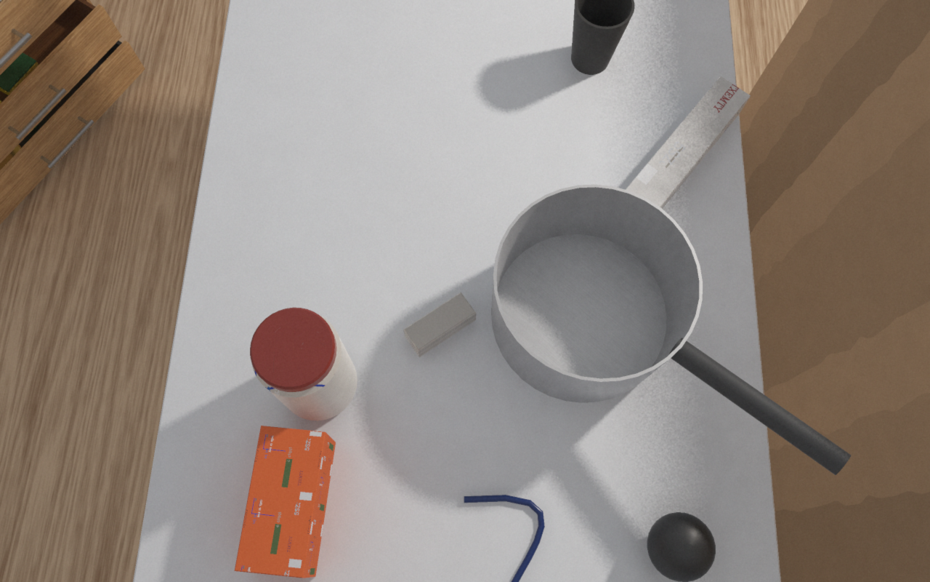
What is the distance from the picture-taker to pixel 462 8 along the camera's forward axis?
0.983 meters

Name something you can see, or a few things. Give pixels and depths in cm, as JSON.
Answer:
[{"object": "pot", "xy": [613, 306], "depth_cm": 85.1}, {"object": "cup", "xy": [595, 38], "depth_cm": 87.6}]

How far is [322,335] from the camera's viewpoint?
68.8cm

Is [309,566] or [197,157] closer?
[309,566]

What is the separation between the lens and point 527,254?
0.870 metres

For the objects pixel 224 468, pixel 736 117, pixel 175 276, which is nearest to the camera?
pixel 224 468

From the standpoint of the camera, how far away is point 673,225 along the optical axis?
0.765m

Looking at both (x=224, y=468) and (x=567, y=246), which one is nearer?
(x=224, y=468)

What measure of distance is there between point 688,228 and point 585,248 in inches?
4.80

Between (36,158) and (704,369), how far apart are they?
1534mm

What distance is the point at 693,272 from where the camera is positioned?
0.758 m

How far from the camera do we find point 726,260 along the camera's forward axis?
87.5 centimetres

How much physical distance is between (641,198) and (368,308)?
0.311m

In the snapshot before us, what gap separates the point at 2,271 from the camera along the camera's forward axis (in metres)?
1.659

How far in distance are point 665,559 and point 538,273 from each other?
32.0 cm

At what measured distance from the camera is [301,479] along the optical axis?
0.723 metres

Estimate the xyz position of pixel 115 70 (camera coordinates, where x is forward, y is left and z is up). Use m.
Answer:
(1.737, 0.779, 0.492)

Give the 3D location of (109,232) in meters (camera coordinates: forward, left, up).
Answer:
(1.691, 0.773, 0.127)
